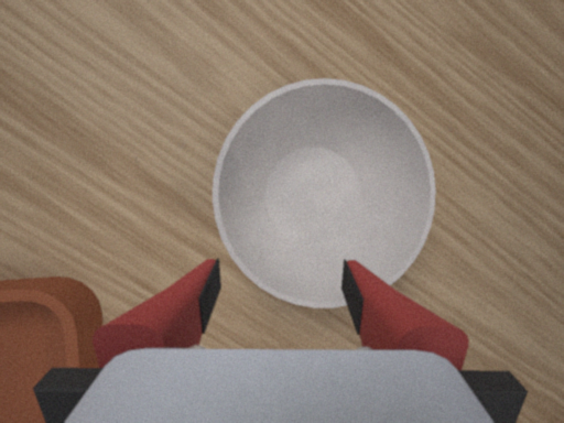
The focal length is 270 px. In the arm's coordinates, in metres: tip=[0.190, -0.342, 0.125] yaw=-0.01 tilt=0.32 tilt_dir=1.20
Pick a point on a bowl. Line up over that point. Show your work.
Bowl: at (322, 190)
Where the gripper would land: (271, 250)
Error right in the image ≈ 0.035 m
Error up in the image ≈ 0.038 m
Image right, in the arm's axes = (cos(yaw), sin(yaw)) = (cos(-0.01), sin(-0.01)) = (1.000, -0.010)
Image up, in the arm's axes = (-sin(yaw), cos(yaw)) = (0.010, 1.000)
Move = error right × image right + error up × image up = 0.035 × (1.000, -0.010) + 0.038 × (0.010, 1.000) = (0.035, 0.038) m
Goal = tip + move = (0.190, -0.342) + (0.035, 0.038) = (0.225, -0.304) m
Length of the move = √(0.035² + 0.038²) = 0.052 m
Lined up before moving (within 0.02 m)? 0.052 ≥ 0.02, so no
